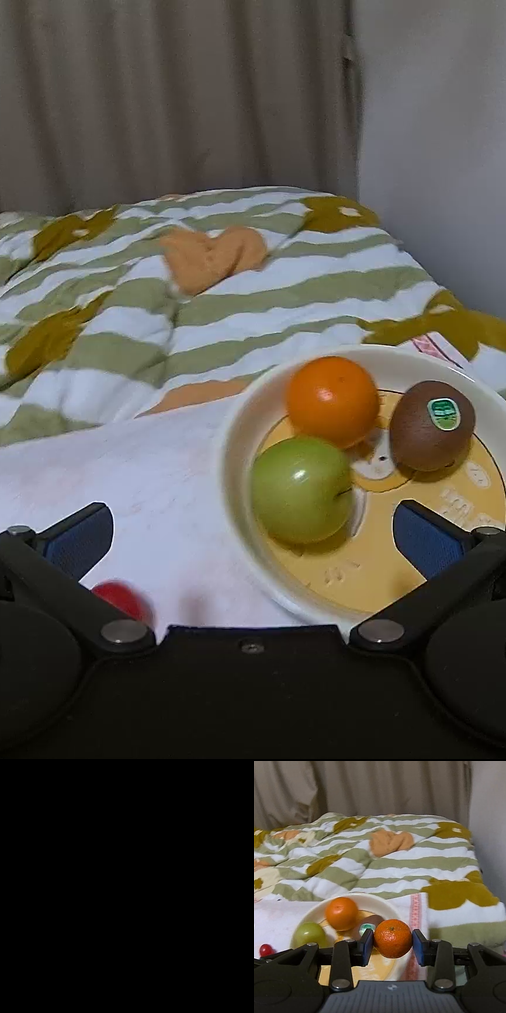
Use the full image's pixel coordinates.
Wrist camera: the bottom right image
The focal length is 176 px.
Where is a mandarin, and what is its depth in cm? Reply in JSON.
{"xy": [393, 938], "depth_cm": 12.3}
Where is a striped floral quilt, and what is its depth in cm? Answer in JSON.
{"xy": [366, 864], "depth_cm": 76.0}
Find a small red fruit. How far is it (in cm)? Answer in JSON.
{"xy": [266, 950], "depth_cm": 25.1}
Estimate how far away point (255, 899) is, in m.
0.428
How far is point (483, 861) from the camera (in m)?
0.947
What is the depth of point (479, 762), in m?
0.723
